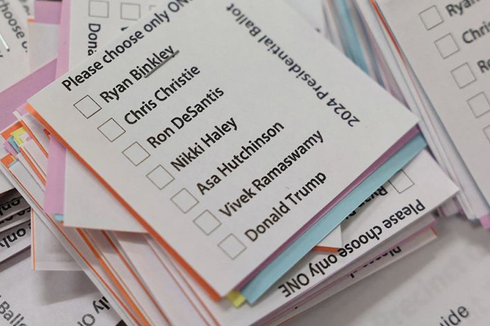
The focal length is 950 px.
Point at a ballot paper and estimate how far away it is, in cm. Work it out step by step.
Position in the image: (220, 66)
Edge pixels: (32, 98), (396, 148)
Span in pixels = sqrt((396 - 32)^2 + (148 - 98)^2) = 367 px
True span ≈ 14.5 cm
Depth = focal length * true span / span in pixels = 950 * 14.5 / 367 = 37.5 cm
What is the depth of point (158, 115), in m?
0.374
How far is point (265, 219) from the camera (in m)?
0.363
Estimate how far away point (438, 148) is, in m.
0.391
